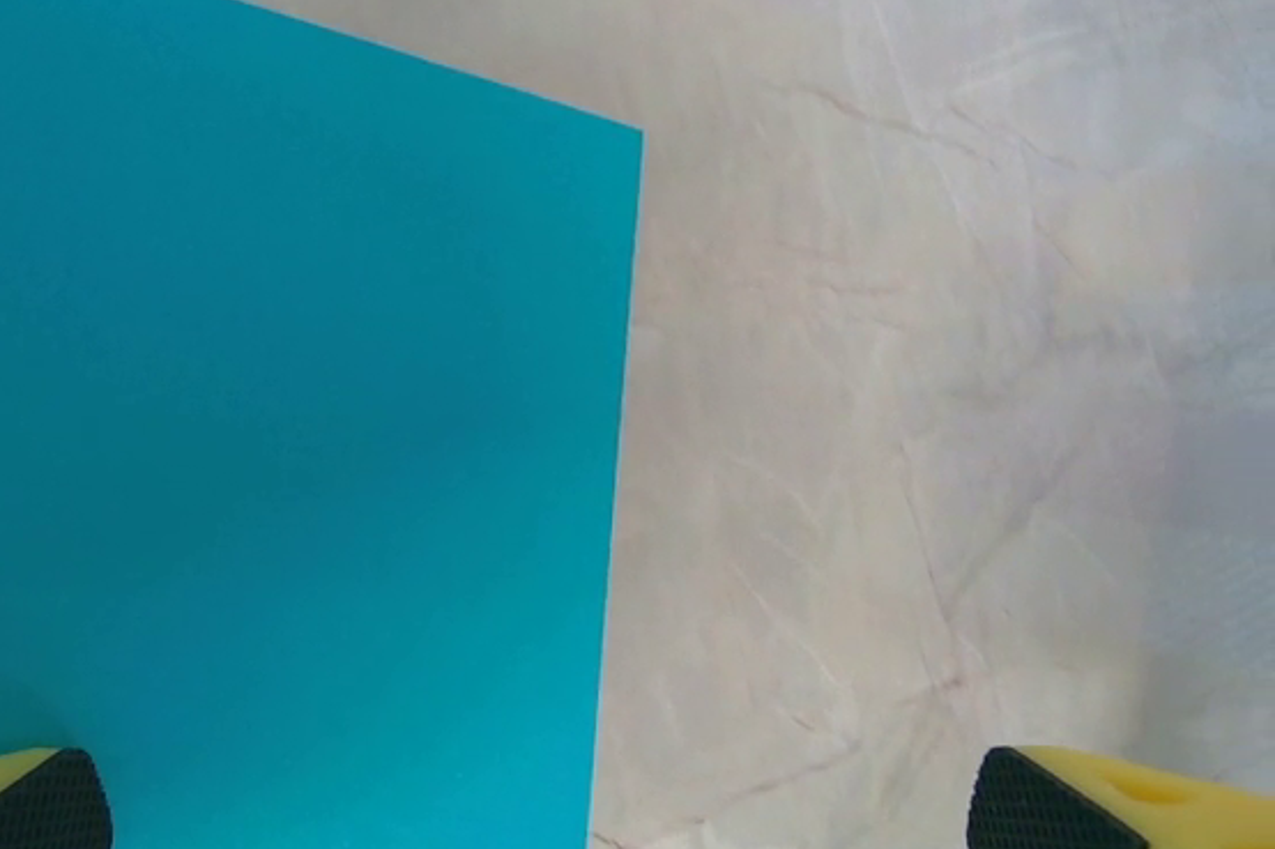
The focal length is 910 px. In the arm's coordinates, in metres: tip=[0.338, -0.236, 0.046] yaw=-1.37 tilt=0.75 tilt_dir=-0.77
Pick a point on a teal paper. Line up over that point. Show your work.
Teal paper: at (212, 307)
Going straight down, the gripper lands at: (400, 721)
Offset right in the image ≈ -0.022 m
Offset up in the image ≈ 0.051 m
Image right, in the arm's axes = (cos(yaw), sin(yaw)) = (cos(-1.37), sin(-1.37)) = (0.199, -0.980)
Image up, in the arm's axes = (-sin(yaw), cos(yaw)) = (0.980, 0.199)
Move = offset right · image right + offset up · image up = -0.022 · (0.199, -0.980) + 0.051 · (0.980, 0.199) = (0.046, 0.032) m
Target = tip + move = (0.338, -0.236) + (0.046, 0.032) = (0.384, -0.204) m
Distance to move = √(0.046² + 0.032²) = 0.056 m
Already lined up (within 0.02 m)? 0.056 ≥ 0.02, so no
